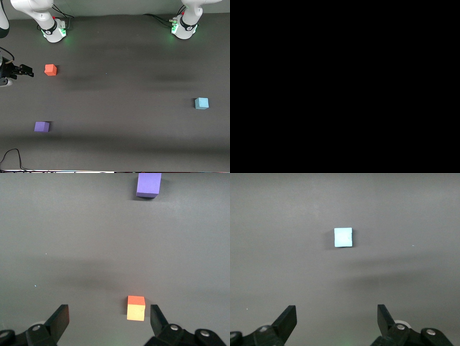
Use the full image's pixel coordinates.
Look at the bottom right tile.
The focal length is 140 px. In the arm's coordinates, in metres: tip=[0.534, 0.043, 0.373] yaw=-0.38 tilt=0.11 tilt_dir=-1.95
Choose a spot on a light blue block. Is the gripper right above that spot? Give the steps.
Light blue block: at (343, 237)
Where the gripper would land: (343, 257)
Gap right in the image ≈ 0.003 m
Gap up in the image ≈ 0.078 m
Image right, in the arm's axes = (cos(yaw), sin(yaw)) = (cos(-0.38), sin(-0.38)) = (0.929, -0.371)
Image up, in the arm's axes = (-sin(yaw), cos(yaw)) = (0.371, 0.929)
Move = gap right × image right + gap up × image up = 0.003 × (0.929, -0.371) + 0.078 × (0.371, 0.929) = (0.032, 0.071) m
Goal = tip + move = (0.534, 0.043) + (0.032, 0.071) = (0.566, 0.114) m
Distance to move = √(0.032² + 0.071²) = 0.078 m
Lined up (within 0.02 m)? 0.078 ≥ 0.02, so no
